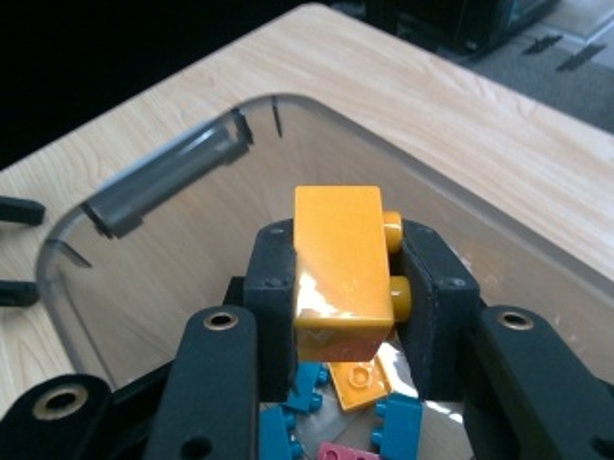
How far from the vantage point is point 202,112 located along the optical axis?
0.446 metres

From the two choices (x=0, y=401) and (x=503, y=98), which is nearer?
(x=0, y=401)

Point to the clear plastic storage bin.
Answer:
(152, 177)

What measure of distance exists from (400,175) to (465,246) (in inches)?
1.79

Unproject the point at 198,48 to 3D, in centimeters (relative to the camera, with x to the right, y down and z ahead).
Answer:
(-27.9, -46.8, 107.4)

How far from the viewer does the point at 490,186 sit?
0.340 m

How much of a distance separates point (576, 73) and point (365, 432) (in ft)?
5.007

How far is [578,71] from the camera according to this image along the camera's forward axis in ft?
4.441

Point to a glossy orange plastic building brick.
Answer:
[338,259]

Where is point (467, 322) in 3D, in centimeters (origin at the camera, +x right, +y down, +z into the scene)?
(2.9, 1.7, 7.6)

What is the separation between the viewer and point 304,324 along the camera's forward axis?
8.5 centimetres

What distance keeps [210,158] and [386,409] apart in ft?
0.561

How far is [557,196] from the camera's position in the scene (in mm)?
325

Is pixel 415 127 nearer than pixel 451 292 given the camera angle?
No

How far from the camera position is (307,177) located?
26.9 centimetres

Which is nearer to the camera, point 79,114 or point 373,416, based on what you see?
point 373,416

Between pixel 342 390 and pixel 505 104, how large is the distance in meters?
0.310

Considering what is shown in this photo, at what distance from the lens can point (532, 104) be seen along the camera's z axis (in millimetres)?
389

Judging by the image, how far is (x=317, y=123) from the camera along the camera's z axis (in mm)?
230
